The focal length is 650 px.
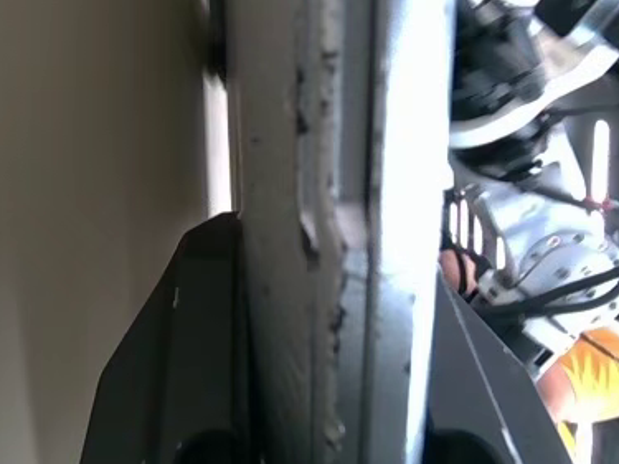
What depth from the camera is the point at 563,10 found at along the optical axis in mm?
304

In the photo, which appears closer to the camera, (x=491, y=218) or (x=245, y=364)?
(x=245, y=364)

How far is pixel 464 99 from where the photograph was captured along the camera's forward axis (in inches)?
11.87

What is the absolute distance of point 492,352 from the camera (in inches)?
2.93

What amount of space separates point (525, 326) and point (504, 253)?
0.145 feet

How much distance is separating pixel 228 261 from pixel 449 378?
2.7 centimetres

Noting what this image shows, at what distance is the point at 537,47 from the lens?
0.993ft

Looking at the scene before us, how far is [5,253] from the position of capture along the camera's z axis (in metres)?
0.086

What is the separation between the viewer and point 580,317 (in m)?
0.365

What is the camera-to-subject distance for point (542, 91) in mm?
301

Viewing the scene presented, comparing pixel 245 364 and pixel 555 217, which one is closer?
pixel 245 364

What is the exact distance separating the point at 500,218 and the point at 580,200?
0.125ft

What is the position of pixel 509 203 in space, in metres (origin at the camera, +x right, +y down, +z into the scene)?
(0.098, -0.015, 0.337)

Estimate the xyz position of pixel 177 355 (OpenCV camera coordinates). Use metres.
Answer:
(-0.013, 0.012, 0.065)

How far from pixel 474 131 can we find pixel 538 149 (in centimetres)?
3.3

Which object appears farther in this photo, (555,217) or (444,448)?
(555,217)

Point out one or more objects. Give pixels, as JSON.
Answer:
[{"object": "laptop", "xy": [337, 185]}]

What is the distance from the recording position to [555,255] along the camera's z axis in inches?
13.75
